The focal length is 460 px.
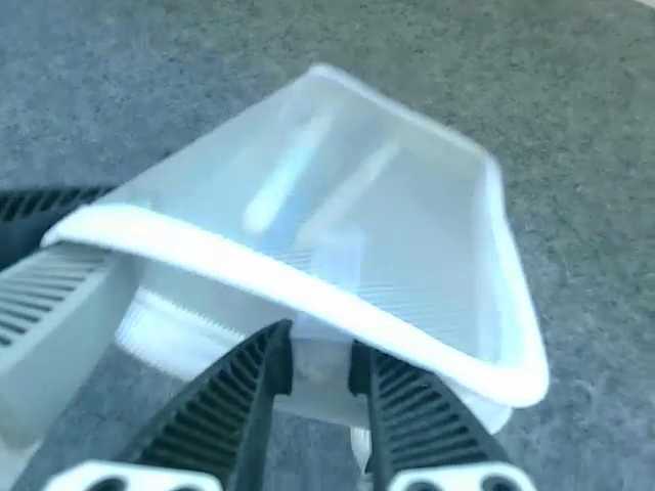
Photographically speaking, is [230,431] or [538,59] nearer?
[230,431]

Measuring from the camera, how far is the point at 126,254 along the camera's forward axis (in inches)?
4.83

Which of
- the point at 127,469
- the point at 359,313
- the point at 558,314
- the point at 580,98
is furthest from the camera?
the point at 580,98

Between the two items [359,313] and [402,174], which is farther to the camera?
[402,174]

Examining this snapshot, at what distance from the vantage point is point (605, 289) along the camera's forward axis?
25.8cm

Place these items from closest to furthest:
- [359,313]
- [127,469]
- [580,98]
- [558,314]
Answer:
[127,469] < [359,313] < [558,314] < [580,98]

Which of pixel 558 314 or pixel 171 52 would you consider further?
pixel 171 52

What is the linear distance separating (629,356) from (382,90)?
0.24m

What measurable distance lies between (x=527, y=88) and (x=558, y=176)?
0.08 meters

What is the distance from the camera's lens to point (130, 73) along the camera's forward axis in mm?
376

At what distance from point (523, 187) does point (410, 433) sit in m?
0.24

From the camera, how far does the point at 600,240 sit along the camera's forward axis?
27.3 centimetres

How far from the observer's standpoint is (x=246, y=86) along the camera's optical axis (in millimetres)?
360

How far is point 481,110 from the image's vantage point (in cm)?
33.0

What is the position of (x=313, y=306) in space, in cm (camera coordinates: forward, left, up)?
(10.7, 0.6, -1.4)

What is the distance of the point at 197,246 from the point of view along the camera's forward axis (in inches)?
4.56

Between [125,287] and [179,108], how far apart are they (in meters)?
0.27

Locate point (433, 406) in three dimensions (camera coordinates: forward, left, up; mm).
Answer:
(95, -19, -33)

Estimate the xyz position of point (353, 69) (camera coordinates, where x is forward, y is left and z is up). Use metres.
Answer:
(0.360, -0.010, 0.138)

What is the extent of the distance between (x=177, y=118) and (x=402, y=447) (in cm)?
32.5

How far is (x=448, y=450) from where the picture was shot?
83 millimetres

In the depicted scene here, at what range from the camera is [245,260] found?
109mm

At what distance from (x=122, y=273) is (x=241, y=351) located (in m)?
0.04
